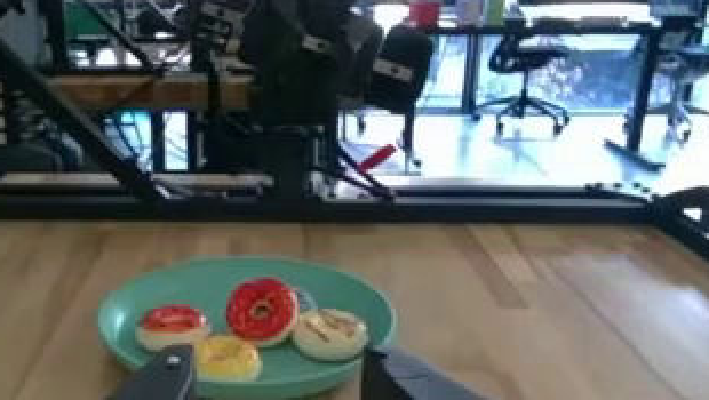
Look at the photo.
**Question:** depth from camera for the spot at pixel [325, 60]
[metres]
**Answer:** The spot at pixel [325, 60] sits about 0.583 m away.

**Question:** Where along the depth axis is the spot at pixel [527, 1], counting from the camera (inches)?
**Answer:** 176.8 in.

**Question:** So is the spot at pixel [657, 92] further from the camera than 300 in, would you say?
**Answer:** No

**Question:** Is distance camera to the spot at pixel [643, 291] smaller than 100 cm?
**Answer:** Yes

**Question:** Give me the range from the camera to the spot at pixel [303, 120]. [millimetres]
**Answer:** That's 731 mm.

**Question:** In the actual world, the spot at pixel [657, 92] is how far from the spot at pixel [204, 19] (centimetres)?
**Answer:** That's roughly 444.2 cm.

